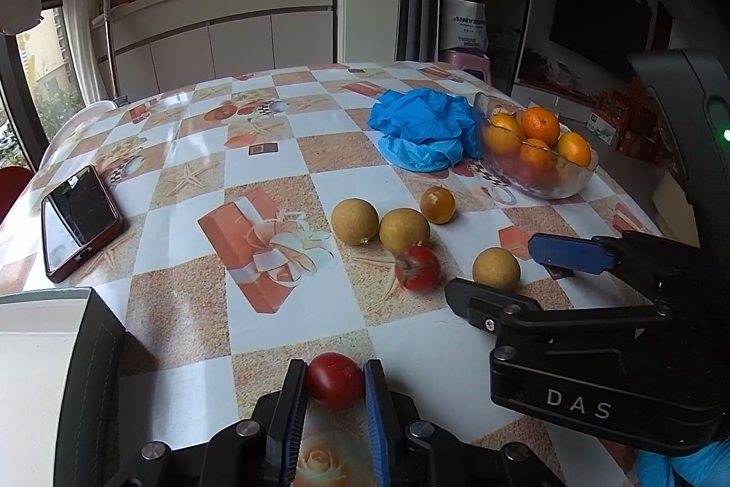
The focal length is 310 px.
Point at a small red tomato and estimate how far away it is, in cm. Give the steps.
Location: (333, 386)
Edges: (335, 352), (335, 411)
Apparent span = 411 - 352 = 59 px
Actual span ≈ 2.2 cm
Distance from the camera = focal length * actual span / apparent span = 310 * 2.2 / 59 = 11.6 cm
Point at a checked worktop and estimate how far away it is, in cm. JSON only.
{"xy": [180, 317], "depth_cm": 14.7}
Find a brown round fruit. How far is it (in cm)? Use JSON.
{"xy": [496, 268], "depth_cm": 14.1}
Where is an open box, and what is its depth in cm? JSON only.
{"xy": [94, 348], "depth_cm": 10.6}
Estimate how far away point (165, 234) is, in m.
0.184
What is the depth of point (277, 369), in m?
0.131
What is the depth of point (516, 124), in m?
0.196
